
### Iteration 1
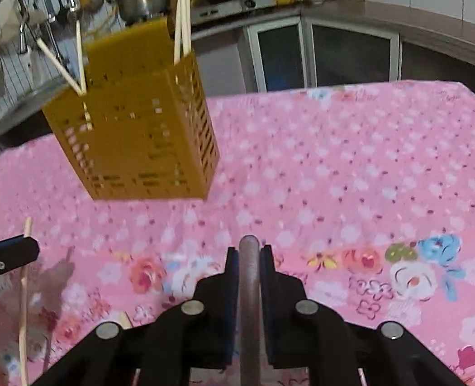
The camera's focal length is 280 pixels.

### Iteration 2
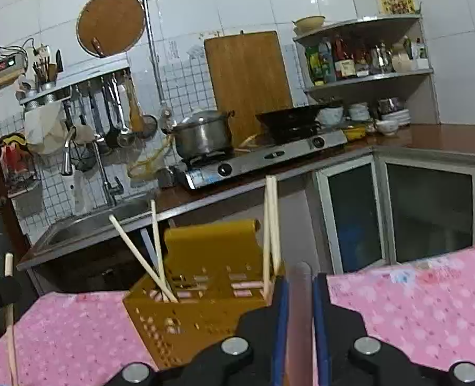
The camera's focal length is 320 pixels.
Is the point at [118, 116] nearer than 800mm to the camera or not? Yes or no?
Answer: No.
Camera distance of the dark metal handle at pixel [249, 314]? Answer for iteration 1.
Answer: 110mm.
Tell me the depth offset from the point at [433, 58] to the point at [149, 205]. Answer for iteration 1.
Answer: -429mm.
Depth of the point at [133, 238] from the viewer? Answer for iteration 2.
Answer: 1166mm.
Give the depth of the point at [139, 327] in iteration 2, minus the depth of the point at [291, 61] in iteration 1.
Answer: -961mm.
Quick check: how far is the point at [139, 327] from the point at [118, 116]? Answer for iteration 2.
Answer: 1343mm.
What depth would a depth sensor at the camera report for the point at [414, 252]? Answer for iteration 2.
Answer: 1298mm.
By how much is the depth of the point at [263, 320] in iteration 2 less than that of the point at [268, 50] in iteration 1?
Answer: 1085mm.
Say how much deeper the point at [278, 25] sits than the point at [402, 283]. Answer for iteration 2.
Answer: 1311mm.
